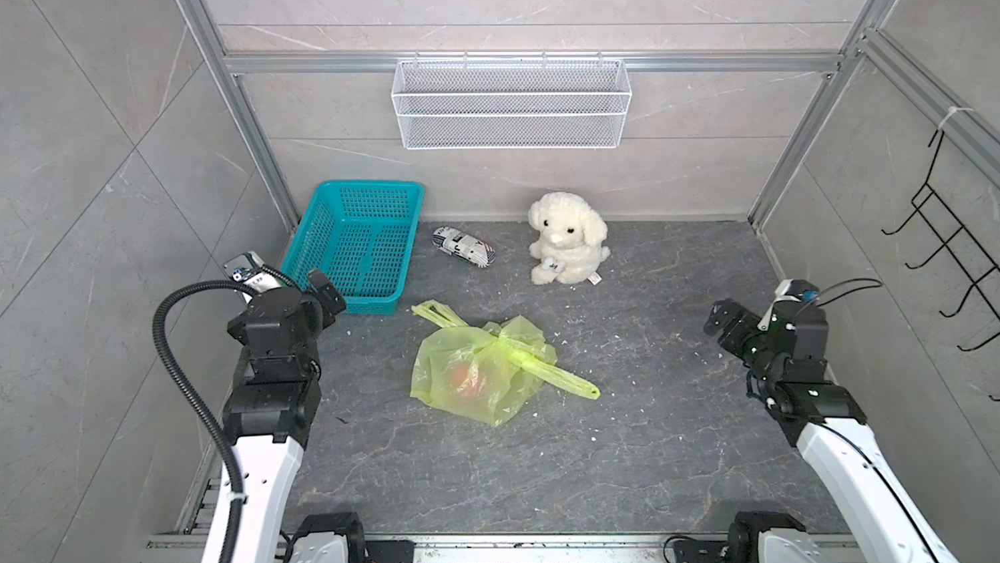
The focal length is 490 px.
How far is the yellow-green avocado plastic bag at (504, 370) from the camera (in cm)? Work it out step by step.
Edge pixels: (415, 354), (593, 387)
Real size ≈ 32.4 cm
Size in pixels = √((593 - 415)² + (387 - 354)²) = 181 px
Distance = focal length · real size / size in pixels = 490 · 32.4 / 181 = 87.7 cm
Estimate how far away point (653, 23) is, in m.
0.898
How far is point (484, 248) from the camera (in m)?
1.134
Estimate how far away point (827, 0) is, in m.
0.867
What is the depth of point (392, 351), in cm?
100.0
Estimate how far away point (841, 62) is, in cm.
92.9
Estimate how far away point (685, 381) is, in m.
0.958
